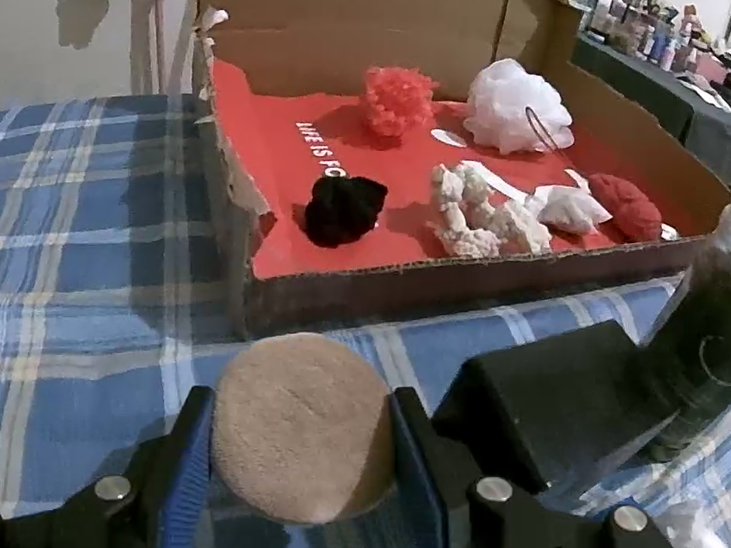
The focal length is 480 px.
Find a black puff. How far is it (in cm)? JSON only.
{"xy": [344, 211], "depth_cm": 23.1}
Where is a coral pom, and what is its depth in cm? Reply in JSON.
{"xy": [398, 103], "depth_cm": 31.6}
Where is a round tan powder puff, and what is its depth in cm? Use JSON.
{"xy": [297, 428], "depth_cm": 10.8}
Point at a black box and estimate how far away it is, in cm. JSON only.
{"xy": [549, 401], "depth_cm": 10.8}
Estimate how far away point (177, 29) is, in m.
1.078
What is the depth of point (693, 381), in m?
0.138
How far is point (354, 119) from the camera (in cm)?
36.7
